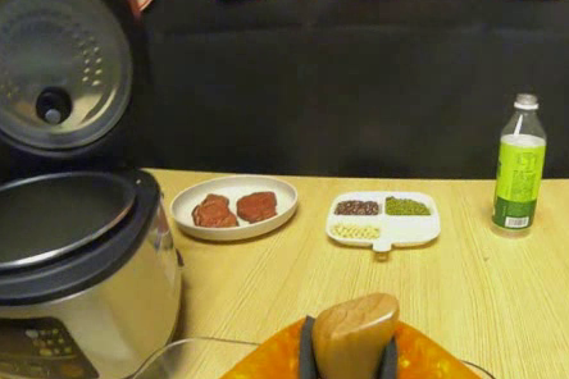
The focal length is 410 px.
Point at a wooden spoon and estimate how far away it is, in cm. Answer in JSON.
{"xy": [351, 360], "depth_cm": 10.7}
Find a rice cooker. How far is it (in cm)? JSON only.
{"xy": [50, 277], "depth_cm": 20.4}
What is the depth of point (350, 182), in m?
0.742
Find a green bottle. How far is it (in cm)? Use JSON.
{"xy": [519, 165], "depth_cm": 49.0}
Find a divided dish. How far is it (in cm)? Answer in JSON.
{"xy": [385, 218], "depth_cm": 57.5}
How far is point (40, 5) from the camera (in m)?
0.278
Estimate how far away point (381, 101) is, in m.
0.742
